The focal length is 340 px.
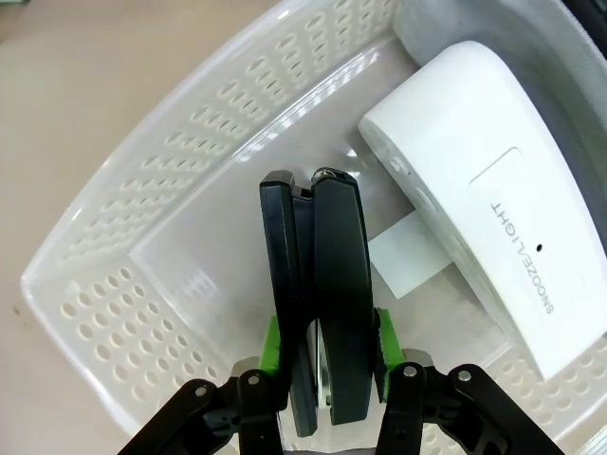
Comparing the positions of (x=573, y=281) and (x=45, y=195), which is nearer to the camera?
(x=573, y=281)

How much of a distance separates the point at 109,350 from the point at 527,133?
0.182 metres

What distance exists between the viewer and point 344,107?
160mm

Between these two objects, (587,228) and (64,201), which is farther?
(64,201)

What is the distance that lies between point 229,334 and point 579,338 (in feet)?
0.572

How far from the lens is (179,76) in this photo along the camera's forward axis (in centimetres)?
16.4

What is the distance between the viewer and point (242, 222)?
17.3 cm

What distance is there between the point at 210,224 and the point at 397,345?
0.366 ft

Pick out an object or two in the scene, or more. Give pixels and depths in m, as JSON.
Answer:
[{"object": "black stapler", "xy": [318, 303], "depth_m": 0.118}]

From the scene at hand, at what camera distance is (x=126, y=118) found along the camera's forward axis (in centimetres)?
17.0

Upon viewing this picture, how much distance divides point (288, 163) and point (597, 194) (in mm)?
139

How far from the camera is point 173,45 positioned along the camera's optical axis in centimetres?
16.2

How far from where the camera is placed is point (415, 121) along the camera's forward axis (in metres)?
0.093

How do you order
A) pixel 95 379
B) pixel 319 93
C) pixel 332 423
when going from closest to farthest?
pixel 95 379 < pixel 332 423 < pixel 319 93

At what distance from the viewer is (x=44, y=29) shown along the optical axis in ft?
0.531

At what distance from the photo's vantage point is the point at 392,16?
13.0 cm

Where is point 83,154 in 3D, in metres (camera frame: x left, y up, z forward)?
(0.133, 0.048, 0.175)

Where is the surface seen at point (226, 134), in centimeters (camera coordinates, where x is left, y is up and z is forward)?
(3.3, 4.2, 14.1)
